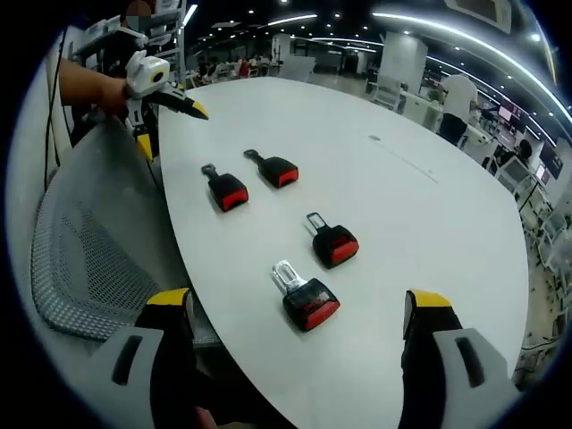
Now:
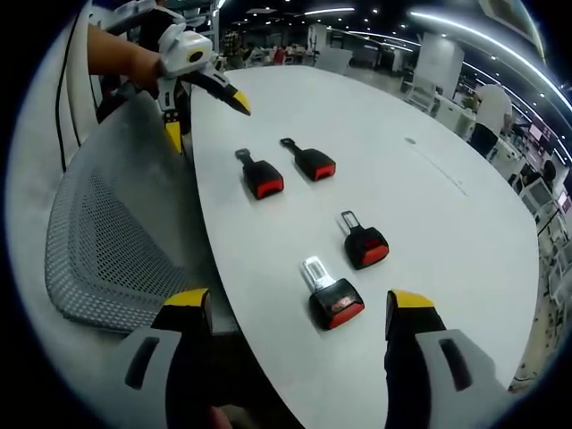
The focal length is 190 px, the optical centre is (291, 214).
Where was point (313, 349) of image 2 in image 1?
[294, 351]
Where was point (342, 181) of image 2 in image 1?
[306, 185]
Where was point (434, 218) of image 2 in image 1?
[405, 209]
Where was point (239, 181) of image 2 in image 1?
[205, 196]
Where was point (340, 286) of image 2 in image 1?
[311, 286]
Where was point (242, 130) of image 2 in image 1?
[207, 144]
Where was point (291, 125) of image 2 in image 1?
[255, 135]
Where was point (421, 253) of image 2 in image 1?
[394, 245]
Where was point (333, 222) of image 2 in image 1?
[300, 225]
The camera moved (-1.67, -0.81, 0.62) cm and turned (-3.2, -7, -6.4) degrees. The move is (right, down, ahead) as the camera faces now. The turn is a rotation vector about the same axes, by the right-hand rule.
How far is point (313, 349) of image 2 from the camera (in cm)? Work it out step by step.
In image 1: (294, 351)
Lens distortion: too large to triangulate
Depth ≈ 17.4 cm
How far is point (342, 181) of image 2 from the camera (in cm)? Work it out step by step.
In image 1: (306, 185)
Lens distortion: small
With the camera's turn undone = (306, 185) rotated by (3.2, 7, 6.4) degrees = (334, 177)
Shift in x = 334 - 342 = -8 px, too small to triangulate
Depth ≈ 36.7 cm
